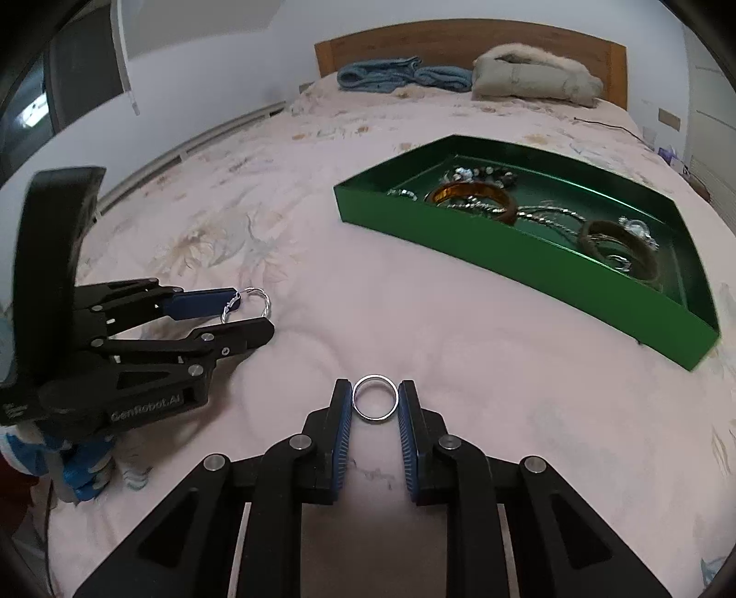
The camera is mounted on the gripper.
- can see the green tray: Yes.
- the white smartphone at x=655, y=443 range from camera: Not in the image.
